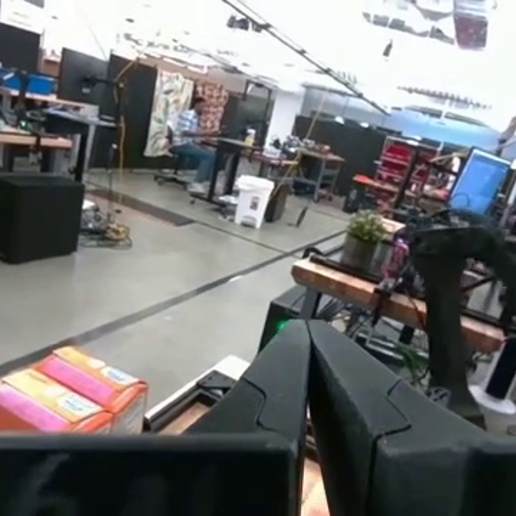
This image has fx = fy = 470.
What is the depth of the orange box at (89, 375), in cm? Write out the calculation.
Real size ≈ 8.0 cm
Edge pixels: (58, 349), (143, 420)
Size in pixels = √((143 - 58)² + (420 - 349)²) = 111 px
Depth = focal length · real size / size in pixels = 470 · 8.0 / 111 = 33.9 cm
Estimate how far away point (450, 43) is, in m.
4.723
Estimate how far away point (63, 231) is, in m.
3.554
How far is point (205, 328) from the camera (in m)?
2.976
